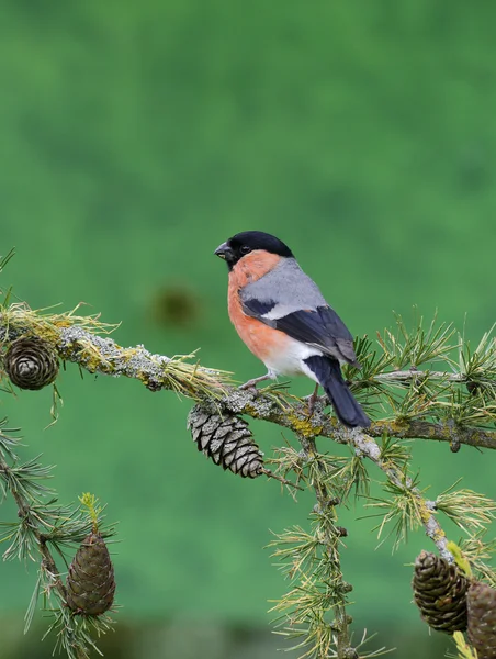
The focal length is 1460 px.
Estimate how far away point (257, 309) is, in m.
1.06
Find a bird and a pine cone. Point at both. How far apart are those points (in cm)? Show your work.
Bird: at (289, 319), depth ≈ 103.5 cm
Pine cone: at (440, 593), depth ≈ 69.6 cm
Gap across the image ≈ 14.7 cm
Depth gap = 103.5 − 69.6 = 33.9 cm
Total distance = √(gap across the image² + depth gap²) = √(14.7² + 33.9²) = 36.9 cm
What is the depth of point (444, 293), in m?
1.13
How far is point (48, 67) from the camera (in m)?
1.13
